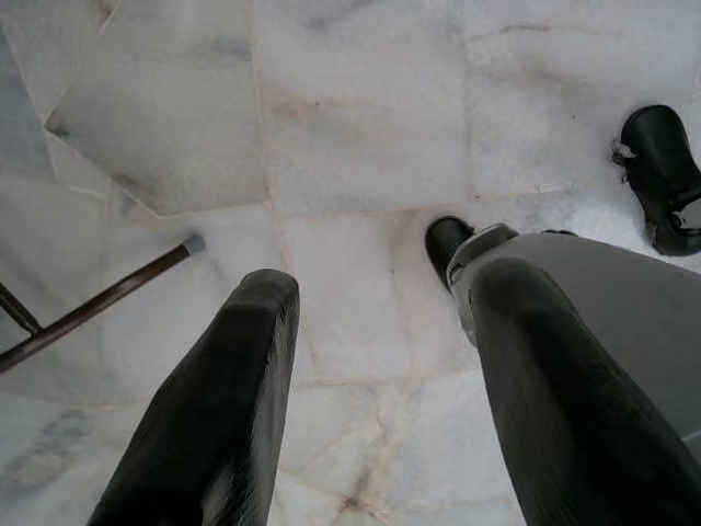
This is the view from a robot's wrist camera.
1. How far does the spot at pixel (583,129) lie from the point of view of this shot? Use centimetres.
About 56.2 cm
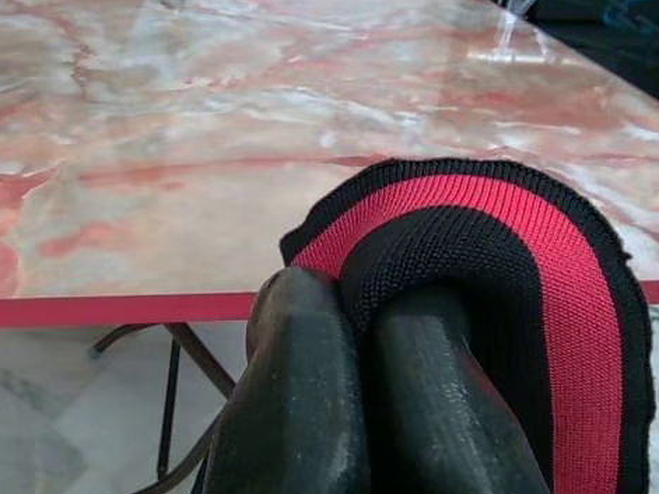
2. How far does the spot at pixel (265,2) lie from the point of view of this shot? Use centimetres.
About 77.5 cm
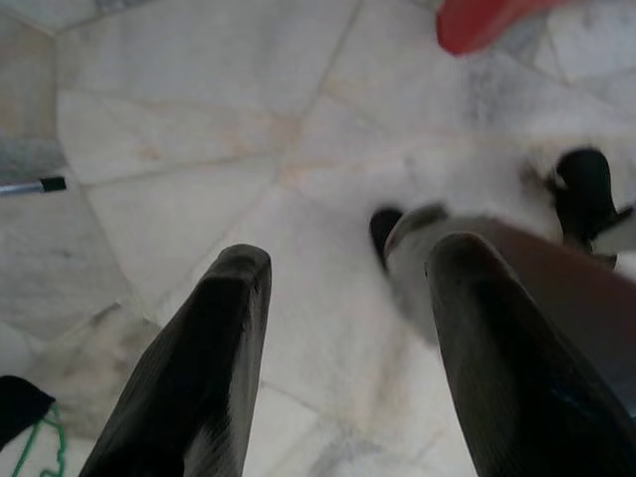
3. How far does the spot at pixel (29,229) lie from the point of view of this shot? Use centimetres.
About 66.6 cm
